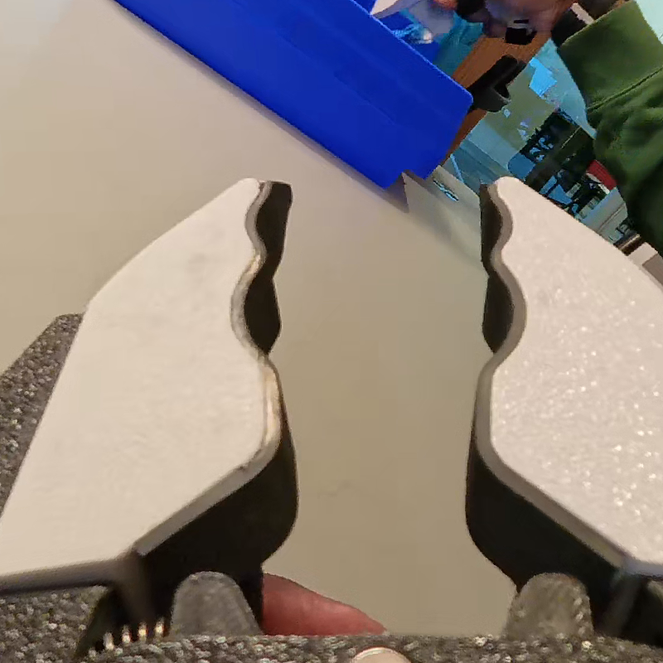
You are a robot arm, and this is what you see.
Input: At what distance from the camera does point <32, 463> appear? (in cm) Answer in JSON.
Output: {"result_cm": 7.7}
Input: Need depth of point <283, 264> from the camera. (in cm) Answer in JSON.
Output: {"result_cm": 33.1}
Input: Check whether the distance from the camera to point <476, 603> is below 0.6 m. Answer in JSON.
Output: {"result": true}
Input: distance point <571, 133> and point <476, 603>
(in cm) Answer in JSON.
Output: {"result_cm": 478.7}
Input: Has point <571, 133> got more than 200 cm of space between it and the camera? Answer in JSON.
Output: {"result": true}
